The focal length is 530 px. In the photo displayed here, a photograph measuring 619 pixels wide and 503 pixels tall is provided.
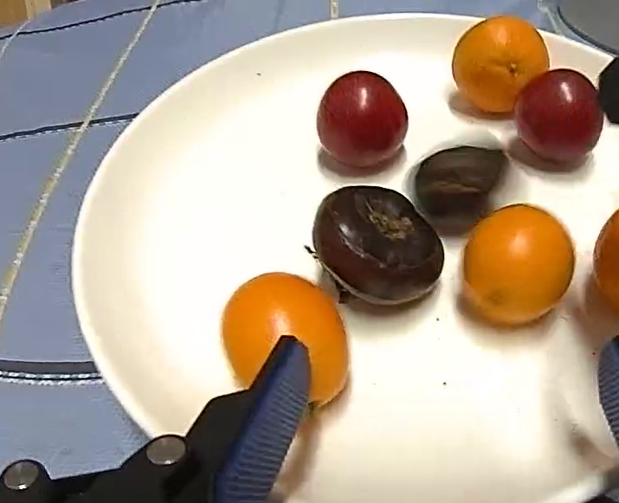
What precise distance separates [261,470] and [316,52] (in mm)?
226

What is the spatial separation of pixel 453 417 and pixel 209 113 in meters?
0.17

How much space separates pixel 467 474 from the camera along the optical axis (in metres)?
0.13

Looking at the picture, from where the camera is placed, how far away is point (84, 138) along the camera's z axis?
293mm

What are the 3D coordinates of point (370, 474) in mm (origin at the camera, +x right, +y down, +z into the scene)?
(14, 60, 135)

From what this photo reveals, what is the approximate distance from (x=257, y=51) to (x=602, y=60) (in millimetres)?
175

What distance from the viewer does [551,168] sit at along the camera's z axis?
21.1 centimetres

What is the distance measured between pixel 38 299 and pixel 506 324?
0.632 ft

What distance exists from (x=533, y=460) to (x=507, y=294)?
49 mm

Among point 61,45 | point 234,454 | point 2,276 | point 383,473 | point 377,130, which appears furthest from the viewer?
point 61,45

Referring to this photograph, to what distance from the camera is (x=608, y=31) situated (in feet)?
0.94

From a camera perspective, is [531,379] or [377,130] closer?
[531,379]

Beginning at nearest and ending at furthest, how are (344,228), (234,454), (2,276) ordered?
(234,454) → (344,228) → (2,276)

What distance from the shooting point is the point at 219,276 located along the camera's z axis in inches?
7.85

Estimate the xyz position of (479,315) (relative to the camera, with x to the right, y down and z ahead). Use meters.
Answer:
(0.056, 0.022, 0.170)

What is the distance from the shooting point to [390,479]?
0.13 meters

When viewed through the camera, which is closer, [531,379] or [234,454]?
[234,454]

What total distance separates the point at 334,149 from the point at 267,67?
0.08 metres

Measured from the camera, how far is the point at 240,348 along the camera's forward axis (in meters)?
0.14

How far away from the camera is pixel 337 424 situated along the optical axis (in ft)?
0.50

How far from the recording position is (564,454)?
12.5cm

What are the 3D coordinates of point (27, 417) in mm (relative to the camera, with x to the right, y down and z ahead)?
(-112, 63, 177)

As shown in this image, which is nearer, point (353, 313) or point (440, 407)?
point (440, 407)
